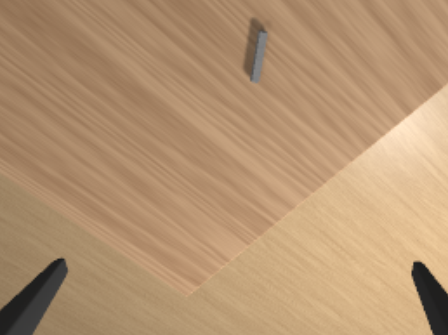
Q: Gripper aimed at the driver bit, within 1 cm? Answer yes or no.
A: no
Q: Along the approach direction, how far is the driver bit past the fingertips?
A: About 29.5 cm along the axis.
